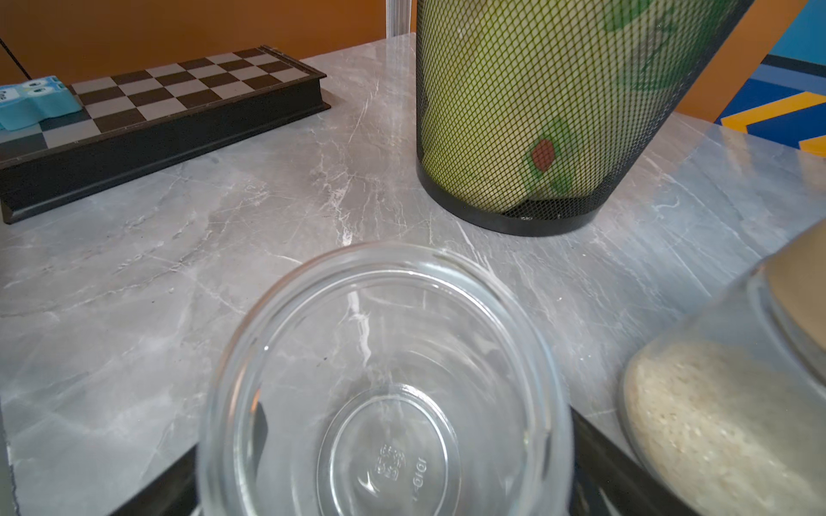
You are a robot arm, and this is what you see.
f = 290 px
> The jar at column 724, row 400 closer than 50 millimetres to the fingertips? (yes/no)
no
